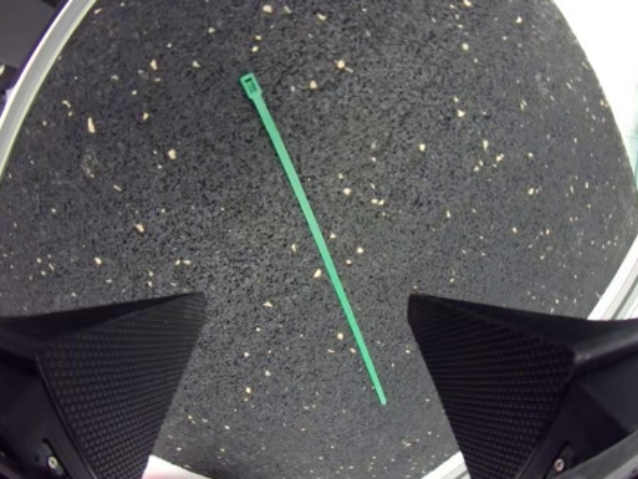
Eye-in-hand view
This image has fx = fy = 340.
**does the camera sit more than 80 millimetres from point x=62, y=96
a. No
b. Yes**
b.

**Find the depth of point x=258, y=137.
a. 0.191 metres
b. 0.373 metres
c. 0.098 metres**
a.

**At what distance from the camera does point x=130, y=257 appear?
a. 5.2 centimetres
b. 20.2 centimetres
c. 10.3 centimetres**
b.

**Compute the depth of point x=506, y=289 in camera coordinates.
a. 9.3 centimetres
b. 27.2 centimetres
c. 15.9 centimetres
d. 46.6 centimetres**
b.

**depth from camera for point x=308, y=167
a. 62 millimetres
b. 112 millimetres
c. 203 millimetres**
c.

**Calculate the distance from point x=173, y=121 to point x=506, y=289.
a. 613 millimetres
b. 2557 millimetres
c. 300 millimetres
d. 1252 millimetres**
c.

